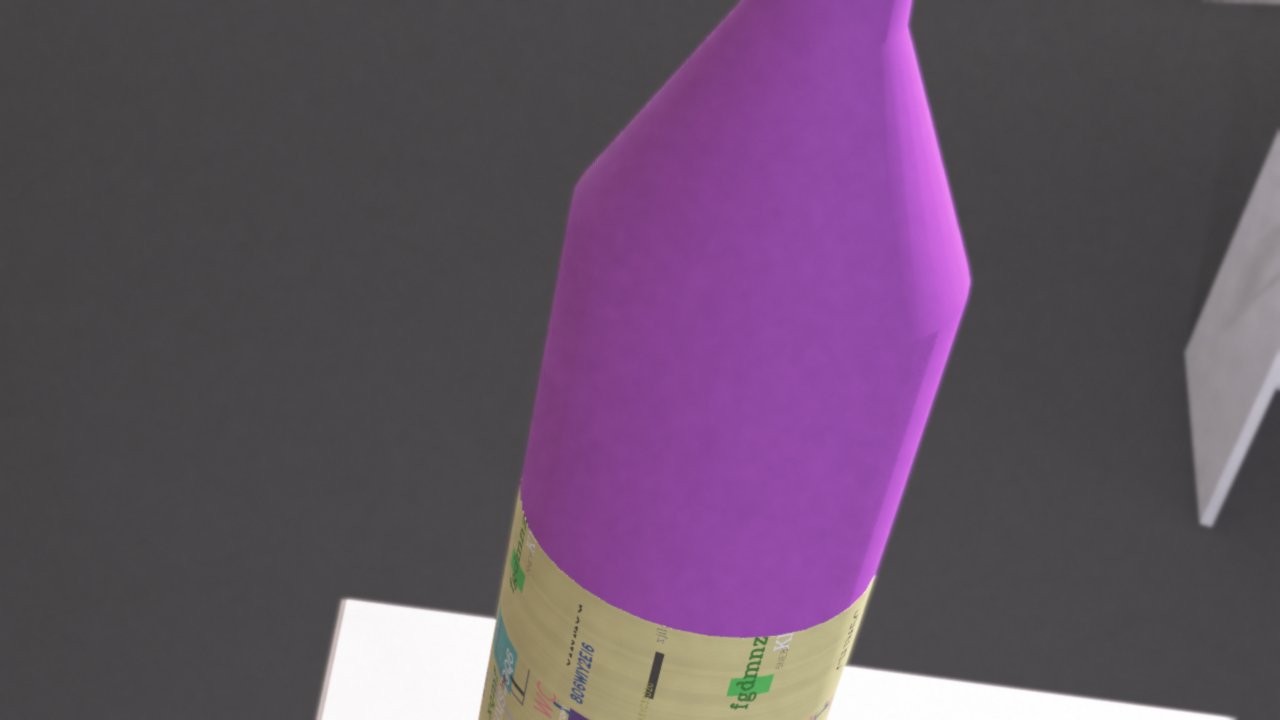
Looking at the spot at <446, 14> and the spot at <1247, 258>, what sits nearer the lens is the spot at <1247, 258>.
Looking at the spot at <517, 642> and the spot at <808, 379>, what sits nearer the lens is the spot at <808, 379>.
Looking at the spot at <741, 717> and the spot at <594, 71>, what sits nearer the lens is the spot at <741, 717>.
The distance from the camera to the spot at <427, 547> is 1.8 m.
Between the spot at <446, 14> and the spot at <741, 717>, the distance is 2.7 m.
